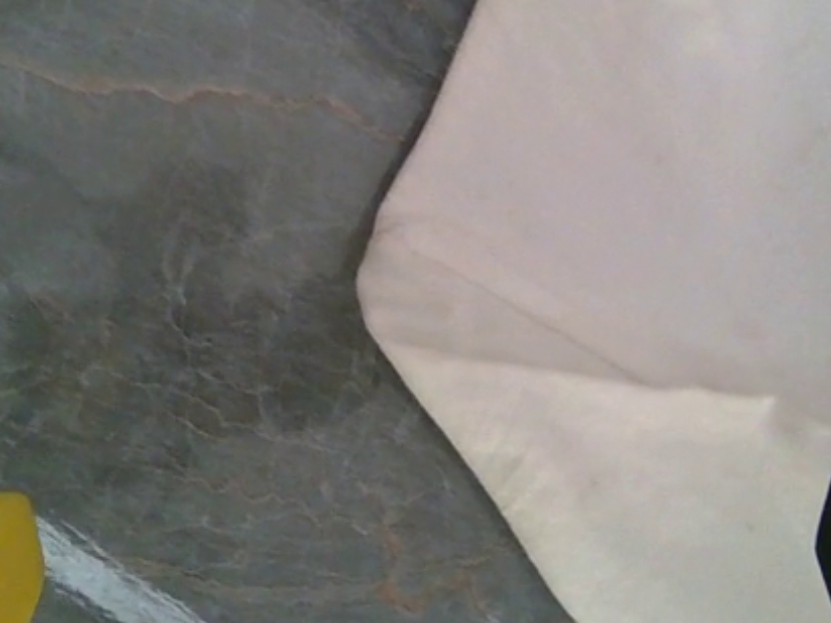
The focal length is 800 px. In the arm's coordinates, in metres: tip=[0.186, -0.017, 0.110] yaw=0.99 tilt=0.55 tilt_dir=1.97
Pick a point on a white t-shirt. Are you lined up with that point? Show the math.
White t-shirt: pixel (749, 178)
Spot straight below the gripper: (291, 362)
Gap right in the picture ≈ 0.133 m
Gap up in the picture ≈ 0.045 m
Picture right, in the arm's axes = (cos(yaw), sin(yaw)) = (cos(0.99), sin(0.99)) = (0.549, 0.836)
Picture up, in the arm's axes = (-sin(yaw), cos(yaw)) = (-0.836, 0.549)
Move = gap right * picture right + gap up * picture up = 0.133 * (0.549, 0.836) + 0.045 * (-0.836, 0.549) = (0.035, 0.136) m
New position = tip + move = (0.186, -0.017) + (0.035, 0.136) = (0.221, 0.119) m
Length of the move = sqrt(0.035^2 + 0.136^2) = 0.140 m
Lined up (within 0.02 m)? 0.140 >= 0.02, so no
